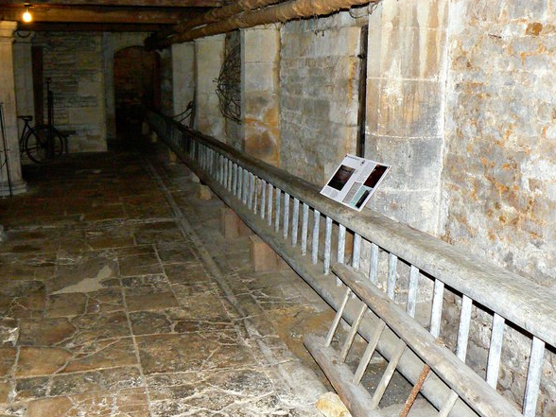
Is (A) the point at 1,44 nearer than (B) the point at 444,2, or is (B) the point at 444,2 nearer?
(B) the point at 444,2

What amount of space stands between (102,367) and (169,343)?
21.6 inches

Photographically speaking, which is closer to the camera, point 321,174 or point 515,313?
point 515,313

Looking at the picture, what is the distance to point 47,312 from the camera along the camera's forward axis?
521cm

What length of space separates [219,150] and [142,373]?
12.8 feet

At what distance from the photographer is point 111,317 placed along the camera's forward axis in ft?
16.8

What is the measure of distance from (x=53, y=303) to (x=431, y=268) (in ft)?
12.0

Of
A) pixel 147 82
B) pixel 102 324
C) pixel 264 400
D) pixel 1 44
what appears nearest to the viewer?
pixel 264 400

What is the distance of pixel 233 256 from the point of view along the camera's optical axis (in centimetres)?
678

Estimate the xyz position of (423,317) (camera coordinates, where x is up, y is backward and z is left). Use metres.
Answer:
(-0.78, -4.40, -1.04)

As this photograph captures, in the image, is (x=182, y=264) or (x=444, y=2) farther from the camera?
(x=182, y=264)

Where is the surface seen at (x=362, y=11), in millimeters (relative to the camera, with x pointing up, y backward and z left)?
(1760, -5516, -757)

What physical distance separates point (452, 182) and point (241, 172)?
3105 millimetres

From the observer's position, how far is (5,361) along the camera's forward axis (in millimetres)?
4286

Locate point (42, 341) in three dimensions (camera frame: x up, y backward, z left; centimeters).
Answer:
(-100, -462, 178)

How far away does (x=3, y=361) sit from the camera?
429 centimetres

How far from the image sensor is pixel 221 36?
10286mm

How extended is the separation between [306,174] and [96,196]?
4.44 m

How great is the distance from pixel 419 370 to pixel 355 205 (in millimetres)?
1395

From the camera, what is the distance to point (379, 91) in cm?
425

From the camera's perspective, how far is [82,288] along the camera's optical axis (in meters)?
5.80

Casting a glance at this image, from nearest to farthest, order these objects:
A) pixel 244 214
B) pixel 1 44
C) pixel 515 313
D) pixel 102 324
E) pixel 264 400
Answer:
pixel 515 313 → pixel 264 400 → pixel 102 324 → pixel 244 214 → pixel 1 44

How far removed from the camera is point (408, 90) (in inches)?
166
